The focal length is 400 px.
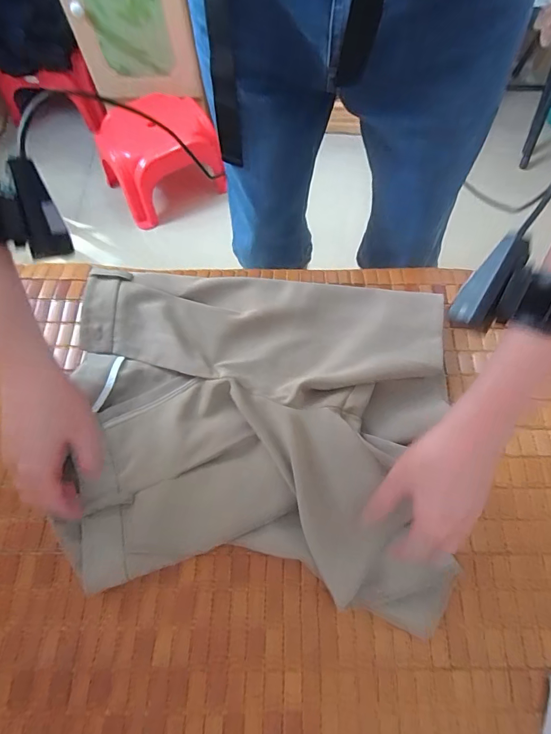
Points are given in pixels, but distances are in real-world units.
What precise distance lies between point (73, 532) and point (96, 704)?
0.504ft

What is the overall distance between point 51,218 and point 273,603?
39.1 centimetres

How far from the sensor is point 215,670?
0.361 m

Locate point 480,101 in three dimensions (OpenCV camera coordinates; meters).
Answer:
(0.232, -0.296, 0.466)

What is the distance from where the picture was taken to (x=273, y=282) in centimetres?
52.7

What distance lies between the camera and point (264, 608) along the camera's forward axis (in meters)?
0.384

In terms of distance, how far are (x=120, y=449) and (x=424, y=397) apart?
0.342 metres

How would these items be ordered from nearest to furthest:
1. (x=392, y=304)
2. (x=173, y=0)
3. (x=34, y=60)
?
1. (x=392, y=304)
2. (x=173, y=0)
3. (x=34, y=60)

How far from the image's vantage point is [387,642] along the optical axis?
0.366 m

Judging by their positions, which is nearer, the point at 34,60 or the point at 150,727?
the point at 150,727

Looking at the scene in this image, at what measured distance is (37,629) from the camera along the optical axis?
0.379m

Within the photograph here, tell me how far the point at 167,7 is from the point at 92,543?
124.3 centimetres

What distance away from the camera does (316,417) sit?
0.436 metres

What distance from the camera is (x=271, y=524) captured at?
396 millimetres

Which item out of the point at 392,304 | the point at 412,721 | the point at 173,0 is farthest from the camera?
the point at 173,0

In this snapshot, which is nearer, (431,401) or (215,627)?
(215,627)

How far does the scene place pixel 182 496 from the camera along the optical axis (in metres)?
0.409

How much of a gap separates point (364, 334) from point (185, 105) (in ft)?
3.486

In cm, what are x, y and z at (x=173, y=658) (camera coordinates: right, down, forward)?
(-9.5, 27.6, 36.5)

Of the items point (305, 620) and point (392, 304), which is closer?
point (305, 620)

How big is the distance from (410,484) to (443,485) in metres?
0.026

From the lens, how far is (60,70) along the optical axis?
1315mm

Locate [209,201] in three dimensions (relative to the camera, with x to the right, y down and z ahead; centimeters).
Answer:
(-19.9, -50.5, 129.9)
